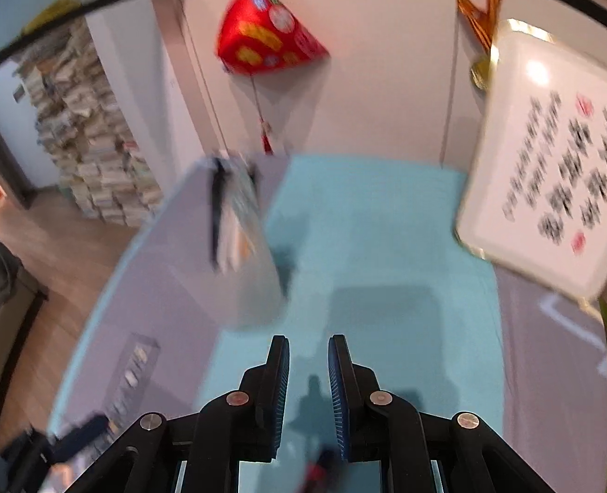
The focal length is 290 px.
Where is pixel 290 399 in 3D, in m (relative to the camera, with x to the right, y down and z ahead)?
(-0.011, 0.117, 0.199)

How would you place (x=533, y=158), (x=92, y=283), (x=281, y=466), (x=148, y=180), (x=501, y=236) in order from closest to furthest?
(x=281, y=466) < (x=533, y=158) < (x=501, y=236) < (x=148, y=180) < (x=92, y=283)

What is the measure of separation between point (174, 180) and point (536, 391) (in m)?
0.886

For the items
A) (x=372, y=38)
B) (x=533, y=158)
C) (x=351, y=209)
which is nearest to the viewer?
(x=533, y=158)

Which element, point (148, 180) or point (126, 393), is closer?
point (126, 393)

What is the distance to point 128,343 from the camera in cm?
24.7

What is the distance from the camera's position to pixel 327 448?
0.557 ft

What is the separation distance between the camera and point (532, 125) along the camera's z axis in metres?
0.181

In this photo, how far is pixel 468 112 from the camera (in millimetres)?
444

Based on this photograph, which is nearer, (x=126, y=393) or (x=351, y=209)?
(x=126, y=393)

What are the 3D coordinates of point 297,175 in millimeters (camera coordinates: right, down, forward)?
(-8, -96, 379)

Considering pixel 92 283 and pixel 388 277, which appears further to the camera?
pixel 92 283

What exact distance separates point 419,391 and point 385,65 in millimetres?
514

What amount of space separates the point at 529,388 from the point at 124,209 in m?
1.443

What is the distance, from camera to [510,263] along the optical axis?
0.776ft

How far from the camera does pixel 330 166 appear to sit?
1.253ft

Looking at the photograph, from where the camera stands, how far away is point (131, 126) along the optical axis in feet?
2.052

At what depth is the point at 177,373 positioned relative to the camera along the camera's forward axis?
0.222 meters

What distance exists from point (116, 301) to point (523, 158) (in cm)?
45.6

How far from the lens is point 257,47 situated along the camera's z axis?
0.357m

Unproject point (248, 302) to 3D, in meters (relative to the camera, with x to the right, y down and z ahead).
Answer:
(-0.041, 0.041, 0.207)

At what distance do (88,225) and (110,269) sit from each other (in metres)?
0.529

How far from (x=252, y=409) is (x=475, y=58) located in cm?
57.4
